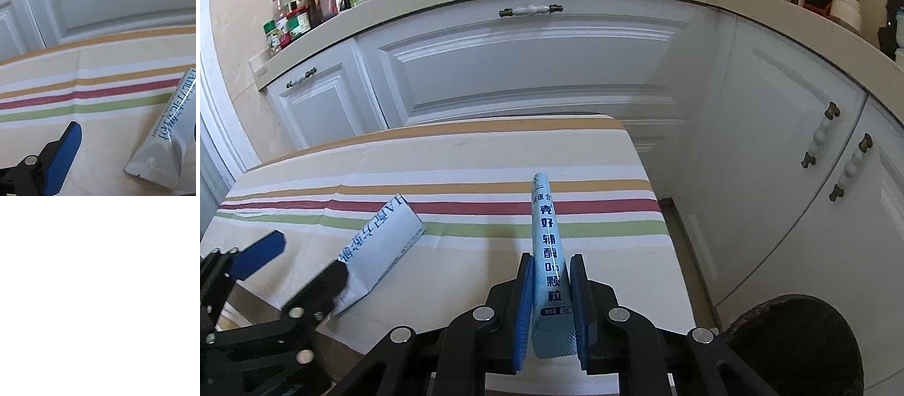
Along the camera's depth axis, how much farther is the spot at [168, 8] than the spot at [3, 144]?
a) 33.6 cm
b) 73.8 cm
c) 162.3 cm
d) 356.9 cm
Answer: a) 33.6 cm
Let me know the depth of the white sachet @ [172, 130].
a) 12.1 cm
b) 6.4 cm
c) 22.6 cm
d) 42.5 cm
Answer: a) 12.1 cm
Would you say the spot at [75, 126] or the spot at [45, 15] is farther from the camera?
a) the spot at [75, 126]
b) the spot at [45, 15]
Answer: b) the spot at [45, 15]
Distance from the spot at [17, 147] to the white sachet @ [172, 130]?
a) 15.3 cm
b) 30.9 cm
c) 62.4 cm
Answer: a) 15.3 cm
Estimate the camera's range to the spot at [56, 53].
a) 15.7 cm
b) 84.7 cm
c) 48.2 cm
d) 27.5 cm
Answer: d) 27.5 cm
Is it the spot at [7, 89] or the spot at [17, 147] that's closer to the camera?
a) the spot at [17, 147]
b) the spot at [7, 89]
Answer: a) the spot at [17, 147]
